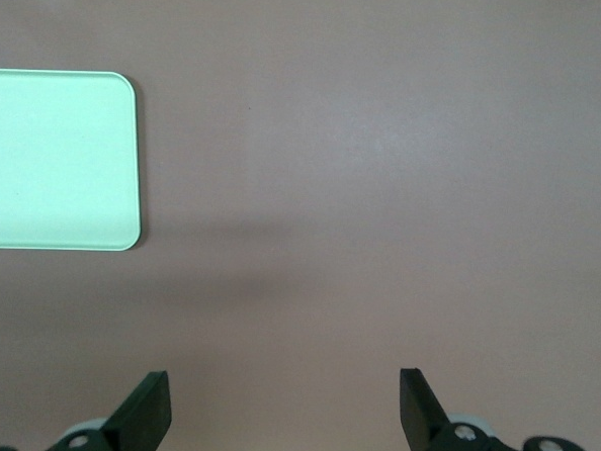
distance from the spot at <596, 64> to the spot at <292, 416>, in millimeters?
718
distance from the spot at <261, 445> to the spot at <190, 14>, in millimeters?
692
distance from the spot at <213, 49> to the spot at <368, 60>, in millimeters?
226
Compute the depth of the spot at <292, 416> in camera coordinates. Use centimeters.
65.0
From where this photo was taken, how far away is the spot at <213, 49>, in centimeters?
57.6
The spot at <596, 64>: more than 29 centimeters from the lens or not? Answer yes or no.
yes
